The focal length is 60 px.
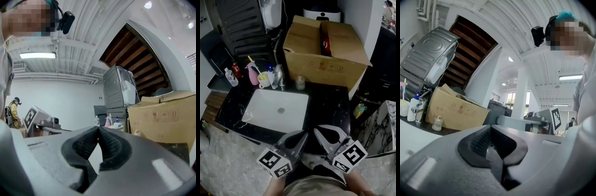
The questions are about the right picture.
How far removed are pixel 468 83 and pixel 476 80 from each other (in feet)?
2.879

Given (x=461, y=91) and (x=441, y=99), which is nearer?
(x=441, y=99)

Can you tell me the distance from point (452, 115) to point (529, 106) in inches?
228.77

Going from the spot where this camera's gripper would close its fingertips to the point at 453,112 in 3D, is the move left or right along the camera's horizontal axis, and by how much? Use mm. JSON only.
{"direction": "left", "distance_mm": 342}

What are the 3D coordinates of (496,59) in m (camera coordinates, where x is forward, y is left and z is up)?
(1.146, 0.012, 0.857)

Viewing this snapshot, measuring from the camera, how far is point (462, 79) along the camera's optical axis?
74.59 inches

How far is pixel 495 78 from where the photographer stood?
1012mm

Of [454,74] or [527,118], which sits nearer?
[527,118]

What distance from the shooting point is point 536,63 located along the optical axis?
1644 mm

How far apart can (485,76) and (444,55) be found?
0.840m

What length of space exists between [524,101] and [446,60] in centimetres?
179.4

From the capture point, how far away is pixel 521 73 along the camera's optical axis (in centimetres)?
167.7

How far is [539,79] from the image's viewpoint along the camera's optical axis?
2.312 m

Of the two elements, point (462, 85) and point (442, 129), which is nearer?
point (442, 129)

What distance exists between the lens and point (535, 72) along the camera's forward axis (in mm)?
2040

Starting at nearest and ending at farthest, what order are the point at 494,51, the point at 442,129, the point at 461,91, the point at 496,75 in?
the point at 442,129 → the point at 496,75 → the point at 461,91 → the point at 494,51

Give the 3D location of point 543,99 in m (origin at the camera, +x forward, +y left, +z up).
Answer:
(3.875, -3.437, -0.080)

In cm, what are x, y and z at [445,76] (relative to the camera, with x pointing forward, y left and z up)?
(148.7, 183.4, 79.5)

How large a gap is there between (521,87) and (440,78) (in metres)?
1.828

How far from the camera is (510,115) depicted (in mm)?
1659

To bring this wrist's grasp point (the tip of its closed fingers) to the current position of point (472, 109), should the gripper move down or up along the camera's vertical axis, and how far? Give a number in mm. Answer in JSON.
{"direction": "down", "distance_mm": 50}

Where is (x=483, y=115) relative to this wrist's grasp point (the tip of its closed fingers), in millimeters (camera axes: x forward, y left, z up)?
(456, 139, -129)

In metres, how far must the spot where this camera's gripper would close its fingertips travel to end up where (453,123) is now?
0.472

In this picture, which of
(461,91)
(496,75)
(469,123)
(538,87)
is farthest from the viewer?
(538,87)

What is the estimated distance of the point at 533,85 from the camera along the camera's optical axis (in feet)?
8.746

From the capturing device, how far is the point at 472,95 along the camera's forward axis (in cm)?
128.0

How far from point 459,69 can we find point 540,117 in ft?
7.499
